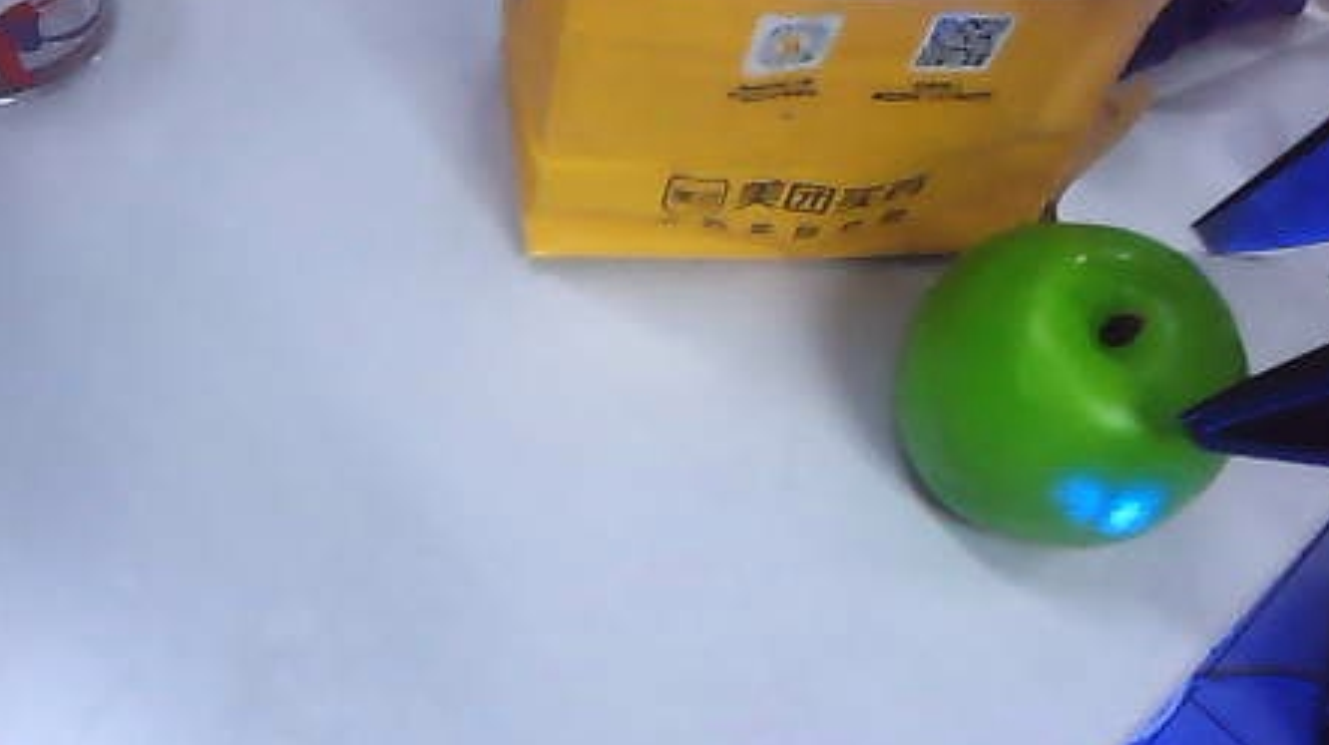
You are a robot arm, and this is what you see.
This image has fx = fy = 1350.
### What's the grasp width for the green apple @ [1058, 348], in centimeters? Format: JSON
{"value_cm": 6.4}

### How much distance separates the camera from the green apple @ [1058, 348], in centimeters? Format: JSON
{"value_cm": 31.3}

